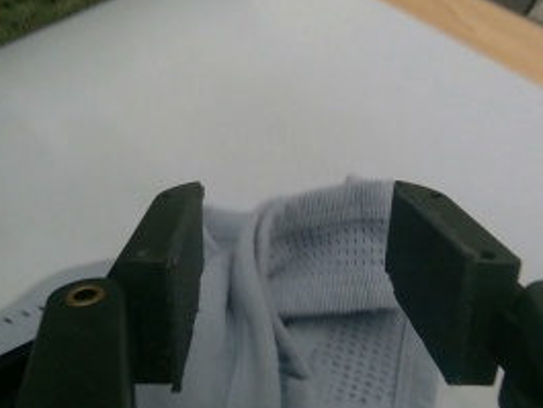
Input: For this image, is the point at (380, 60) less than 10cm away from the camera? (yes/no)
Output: No
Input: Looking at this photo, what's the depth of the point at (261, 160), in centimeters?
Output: 22cm
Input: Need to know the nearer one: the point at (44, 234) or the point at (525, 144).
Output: The point at (44, 234)
